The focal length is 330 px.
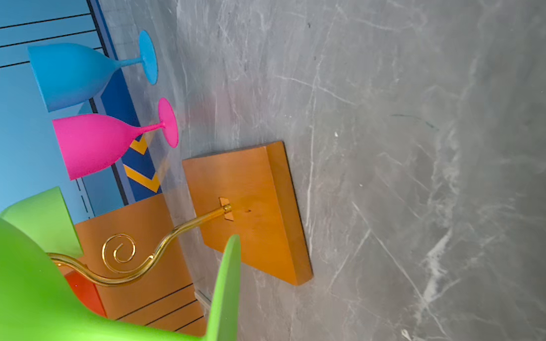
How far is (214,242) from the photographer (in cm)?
43.3

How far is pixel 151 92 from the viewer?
1.799 feet

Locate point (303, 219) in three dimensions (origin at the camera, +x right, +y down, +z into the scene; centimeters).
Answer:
(2.4, 4.1, 29.9)

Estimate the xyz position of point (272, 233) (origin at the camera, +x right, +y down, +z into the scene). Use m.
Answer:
(-0.003, 0.055, 0.309)

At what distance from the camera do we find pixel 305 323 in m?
0.345

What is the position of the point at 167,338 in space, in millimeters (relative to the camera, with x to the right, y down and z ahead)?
(-33, 49, 96)

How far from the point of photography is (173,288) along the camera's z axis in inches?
27.01

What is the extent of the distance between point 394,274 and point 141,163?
592 mm

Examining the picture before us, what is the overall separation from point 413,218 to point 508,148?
6.1 centimetres

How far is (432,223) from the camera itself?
208 millimetres

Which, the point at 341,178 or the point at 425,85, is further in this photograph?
the point at 341,178

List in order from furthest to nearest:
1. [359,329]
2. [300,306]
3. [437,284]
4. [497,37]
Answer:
[300,306] → [359,329] → [437,284] → [497,37]

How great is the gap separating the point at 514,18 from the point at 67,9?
2.565 ft

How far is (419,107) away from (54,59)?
424 millimetres

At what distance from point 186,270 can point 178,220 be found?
147 millimetres

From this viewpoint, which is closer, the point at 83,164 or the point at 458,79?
the point at 458,79

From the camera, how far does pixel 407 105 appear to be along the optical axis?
203mm

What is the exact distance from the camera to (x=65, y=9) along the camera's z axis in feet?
2.186

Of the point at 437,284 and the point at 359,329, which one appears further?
the point at 359,329

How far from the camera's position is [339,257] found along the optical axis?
27.7 centimetres

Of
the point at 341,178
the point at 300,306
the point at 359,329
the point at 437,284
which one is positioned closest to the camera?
the point at 437,284

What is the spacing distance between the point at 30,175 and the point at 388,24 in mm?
658

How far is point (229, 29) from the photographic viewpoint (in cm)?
31.4
